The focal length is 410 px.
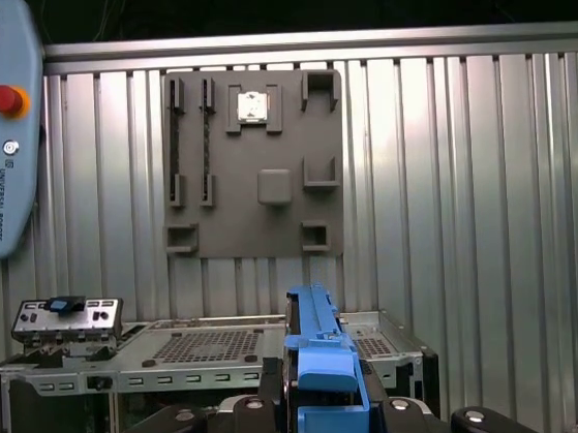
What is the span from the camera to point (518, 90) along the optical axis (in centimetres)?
48.8

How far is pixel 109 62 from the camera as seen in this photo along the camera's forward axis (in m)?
0.486

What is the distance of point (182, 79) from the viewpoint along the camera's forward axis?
1.563 feet

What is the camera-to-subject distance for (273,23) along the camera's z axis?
132.3 centimetres

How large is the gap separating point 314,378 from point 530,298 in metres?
0.461

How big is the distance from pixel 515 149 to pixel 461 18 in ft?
3.467

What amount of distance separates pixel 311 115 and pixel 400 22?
1.046 m

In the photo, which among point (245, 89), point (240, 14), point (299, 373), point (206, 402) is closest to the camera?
point (299, 373)

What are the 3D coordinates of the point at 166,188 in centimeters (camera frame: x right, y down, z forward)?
(-13.8, -3.2, 46.5)

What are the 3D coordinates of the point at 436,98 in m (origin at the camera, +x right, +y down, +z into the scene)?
(0.177, -0.141, 0.487)

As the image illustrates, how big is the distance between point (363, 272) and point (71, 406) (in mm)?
356

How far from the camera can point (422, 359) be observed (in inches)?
12.30

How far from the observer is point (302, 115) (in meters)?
0.478

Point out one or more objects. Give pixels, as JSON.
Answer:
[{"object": "grey fixture plate", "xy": [254, 164]}]

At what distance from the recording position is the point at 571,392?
480 millimetres

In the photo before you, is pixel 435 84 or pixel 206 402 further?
pixel 435 84

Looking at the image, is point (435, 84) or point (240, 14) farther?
point (240, 14)

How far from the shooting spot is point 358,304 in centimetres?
48.1
